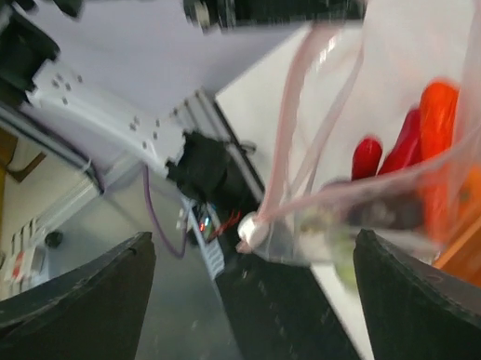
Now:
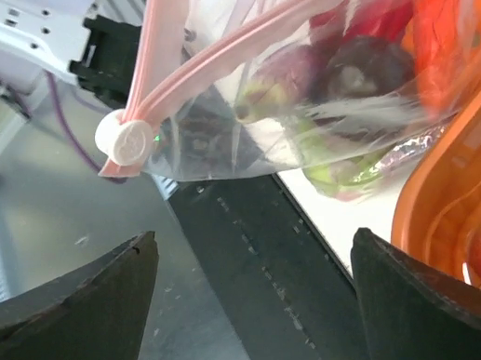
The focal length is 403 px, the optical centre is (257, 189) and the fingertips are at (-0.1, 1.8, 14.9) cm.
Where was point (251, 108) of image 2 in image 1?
[309, 226]
